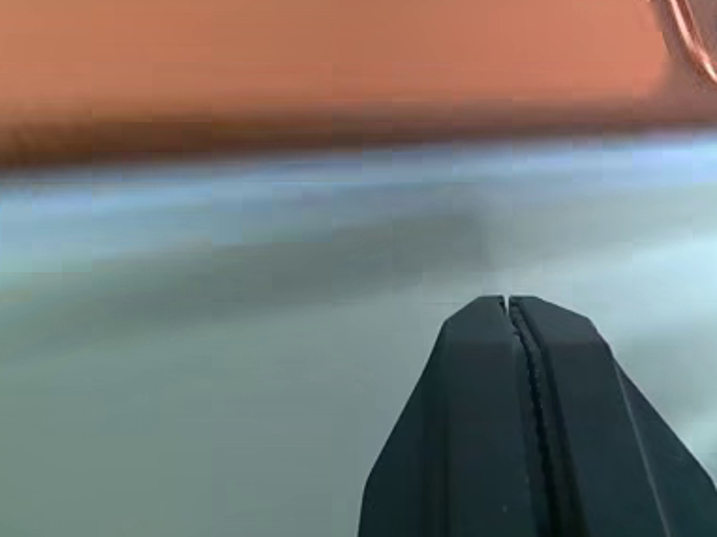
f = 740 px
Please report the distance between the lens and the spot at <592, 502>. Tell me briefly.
5.8 cm, roughly.
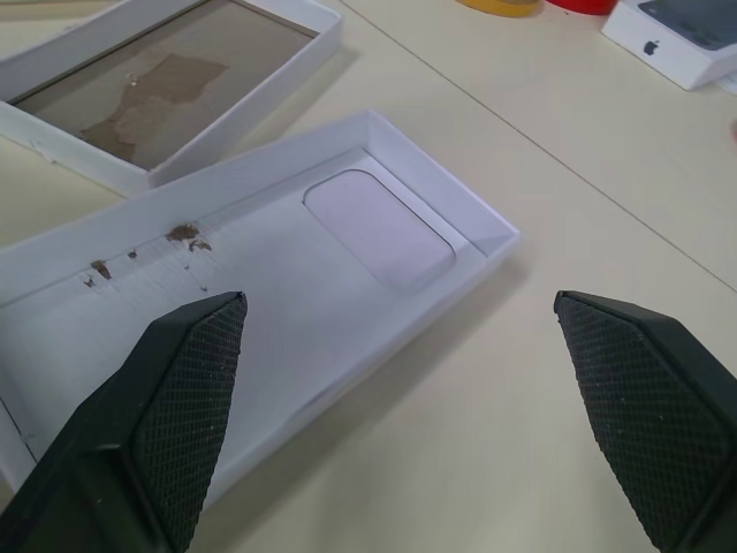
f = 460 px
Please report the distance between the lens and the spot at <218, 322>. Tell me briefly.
8.3 cm, roughly.
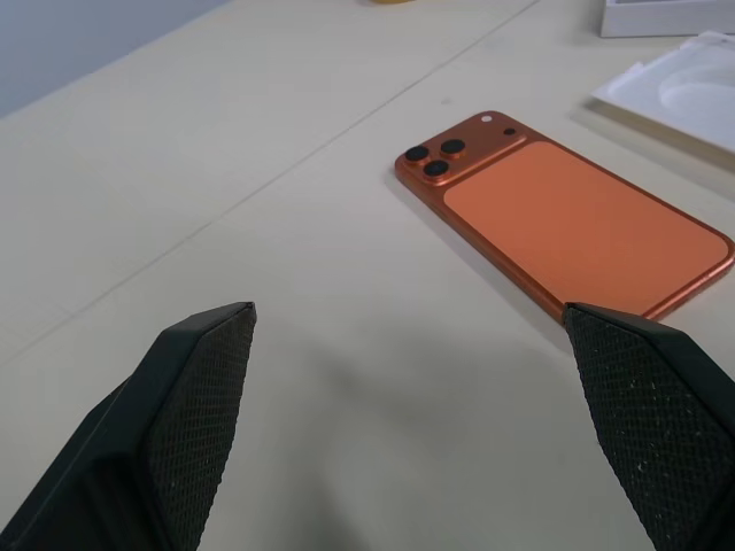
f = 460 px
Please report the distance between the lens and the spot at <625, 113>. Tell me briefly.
24.8 cm, roughly.
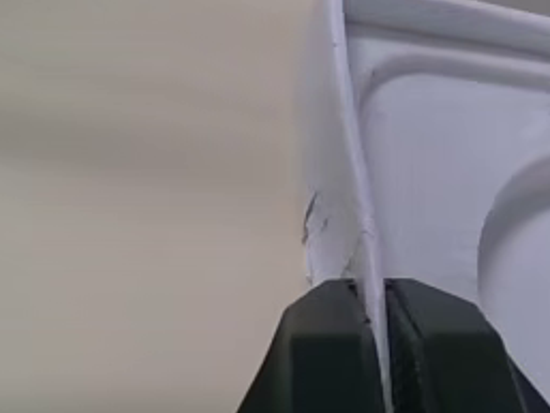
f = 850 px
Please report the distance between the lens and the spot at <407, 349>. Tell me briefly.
7.7 cm, roughly.
